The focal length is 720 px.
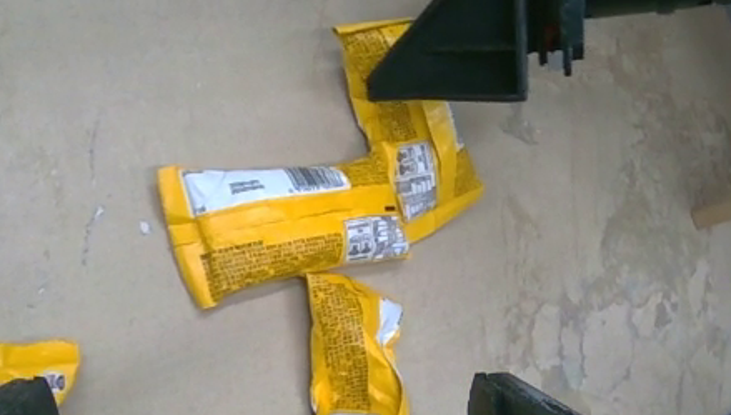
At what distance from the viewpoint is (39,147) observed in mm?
295

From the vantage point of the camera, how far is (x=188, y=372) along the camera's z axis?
30.1 cm

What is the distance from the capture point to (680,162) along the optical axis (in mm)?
590

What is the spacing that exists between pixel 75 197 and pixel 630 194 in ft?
1.29

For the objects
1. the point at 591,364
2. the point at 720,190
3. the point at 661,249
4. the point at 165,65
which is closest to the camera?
the point at 165,65

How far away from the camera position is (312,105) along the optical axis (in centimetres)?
39.0

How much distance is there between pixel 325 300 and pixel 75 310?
11.2 cm

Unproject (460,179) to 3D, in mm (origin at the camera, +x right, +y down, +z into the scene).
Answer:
(51, -15, 401)

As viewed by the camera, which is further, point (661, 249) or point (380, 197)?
point (661, 249)

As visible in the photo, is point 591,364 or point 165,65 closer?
point 165,65

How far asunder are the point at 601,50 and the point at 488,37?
0.27 m

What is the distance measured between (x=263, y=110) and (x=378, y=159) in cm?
6.4

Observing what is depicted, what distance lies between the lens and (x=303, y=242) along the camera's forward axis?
1.088ft

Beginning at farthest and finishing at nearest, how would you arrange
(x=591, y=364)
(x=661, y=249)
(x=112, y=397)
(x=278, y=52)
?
(x=661, y=249)
(x=591, y=364)
(x=278, y=52)
(x=112, y=397)

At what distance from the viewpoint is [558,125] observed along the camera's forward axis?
1.681 feet

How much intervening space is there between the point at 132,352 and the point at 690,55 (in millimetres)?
553

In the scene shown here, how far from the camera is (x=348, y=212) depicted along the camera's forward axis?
348mm

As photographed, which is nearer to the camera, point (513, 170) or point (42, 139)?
point (42, 139)

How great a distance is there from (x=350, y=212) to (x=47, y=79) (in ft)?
0.49

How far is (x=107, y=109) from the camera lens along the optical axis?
319 mm

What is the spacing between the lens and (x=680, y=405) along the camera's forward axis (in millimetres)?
496

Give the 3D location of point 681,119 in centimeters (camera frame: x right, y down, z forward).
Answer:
(25.3, -7.0, 61.0)

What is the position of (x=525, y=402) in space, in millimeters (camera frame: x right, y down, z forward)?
(27, 33, 120)
